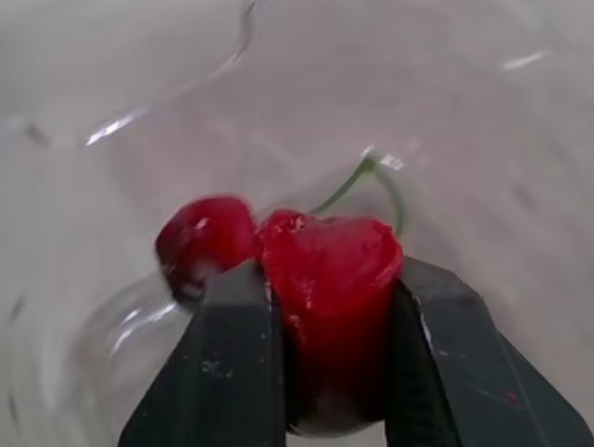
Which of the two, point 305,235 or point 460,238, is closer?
point 305,235

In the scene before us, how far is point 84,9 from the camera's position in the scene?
0.25 metres

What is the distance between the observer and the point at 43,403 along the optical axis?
19.3 centimetres

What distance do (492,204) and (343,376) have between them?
131 millimetres

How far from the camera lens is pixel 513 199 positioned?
0.20 metres

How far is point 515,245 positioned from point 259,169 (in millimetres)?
78

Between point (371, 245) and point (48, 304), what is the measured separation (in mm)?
149

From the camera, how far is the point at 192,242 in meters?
0.17

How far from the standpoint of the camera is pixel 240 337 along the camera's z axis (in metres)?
0.07

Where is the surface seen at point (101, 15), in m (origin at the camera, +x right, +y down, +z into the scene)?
(-0.070, -0.075, 0.248)

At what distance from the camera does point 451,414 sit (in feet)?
0.21

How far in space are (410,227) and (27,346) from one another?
11.6 cm

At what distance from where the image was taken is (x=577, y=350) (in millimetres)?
185

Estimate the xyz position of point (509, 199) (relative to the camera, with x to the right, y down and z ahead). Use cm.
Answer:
(6.0, -0.7, 20.2)

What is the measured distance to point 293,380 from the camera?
84 millimetres

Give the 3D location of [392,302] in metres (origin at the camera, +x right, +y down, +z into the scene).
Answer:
(0.011, 0.009, 0.083)

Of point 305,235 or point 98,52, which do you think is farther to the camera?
point 98,52

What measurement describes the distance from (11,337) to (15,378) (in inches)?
0.48

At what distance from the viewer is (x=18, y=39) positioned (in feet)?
0.81
